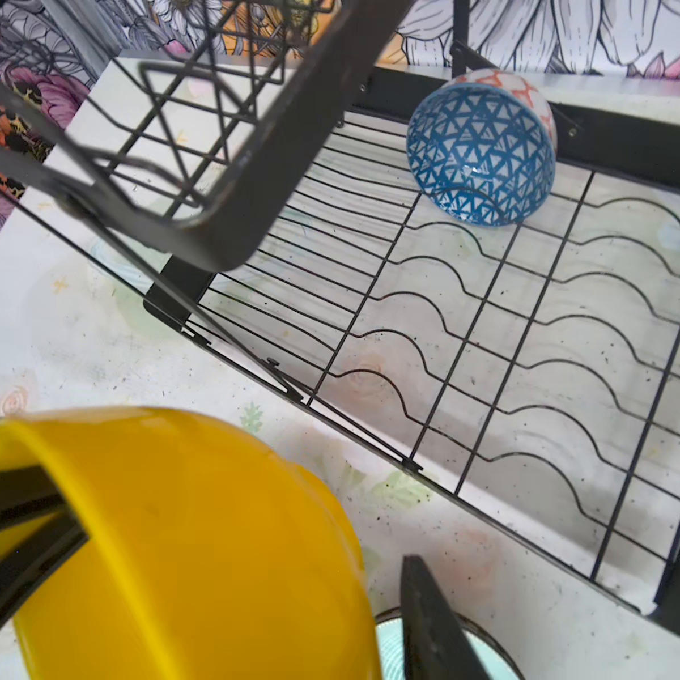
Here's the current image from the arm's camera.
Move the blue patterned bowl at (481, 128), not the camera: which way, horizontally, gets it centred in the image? left
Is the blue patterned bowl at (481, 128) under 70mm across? no
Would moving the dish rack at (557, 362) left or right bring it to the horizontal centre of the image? left
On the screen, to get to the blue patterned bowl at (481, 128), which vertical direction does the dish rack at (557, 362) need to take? up
